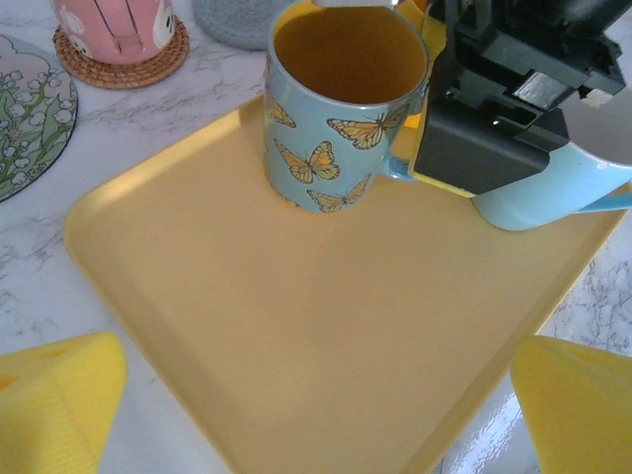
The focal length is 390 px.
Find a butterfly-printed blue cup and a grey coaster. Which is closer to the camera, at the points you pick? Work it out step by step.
Butterfly-printed blue cup: at (348, 68), depth ~ 25.3 cm
Grey coaster: at (238, 24), depth ~ 35.4 cm
Compare the depths: 25.3 < 35.4
Closer to the camera: butterfly-printed blue cup
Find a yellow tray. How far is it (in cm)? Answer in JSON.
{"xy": [337, 343], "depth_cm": 24.7}
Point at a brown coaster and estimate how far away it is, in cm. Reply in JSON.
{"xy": [109, 76], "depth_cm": 31.0}
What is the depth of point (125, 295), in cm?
24.1
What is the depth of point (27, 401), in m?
0.066
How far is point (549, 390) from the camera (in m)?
0.082
